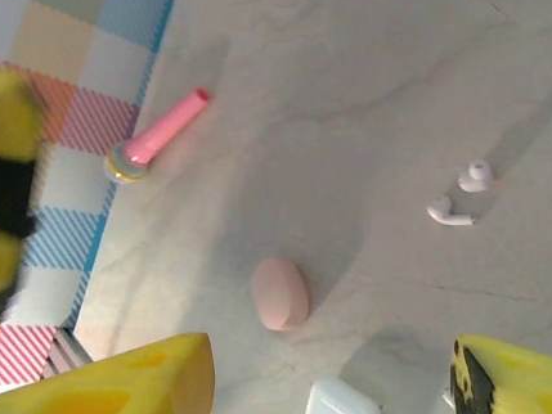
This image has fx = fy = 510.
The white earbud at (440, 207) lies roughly 0.250 m from the fingertips.
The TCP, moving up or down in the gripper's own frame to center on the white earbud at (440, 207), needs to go 0.096 m down.
